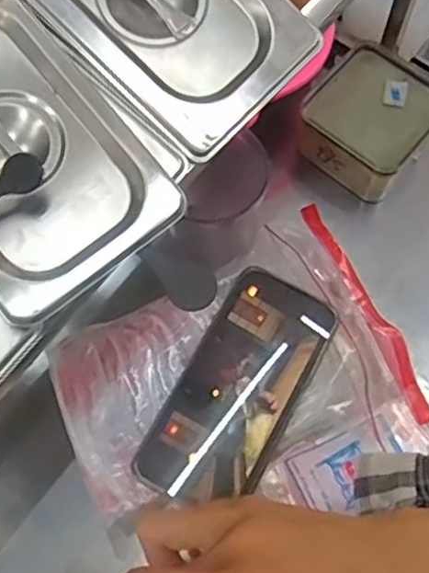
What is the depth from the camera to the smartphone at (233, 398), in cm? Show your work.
Edge pixels: (295, 286), (172, 499)
Real span across the line of sight ≈ 17.1 cm
Span in the image = √((295 − 172)² + (499 − 286)²) = 246 px
Focal length ≈ 680 px
Depth = focal length × real span / span in the image = 680 × 17.1 / 246 = 47.3 cm
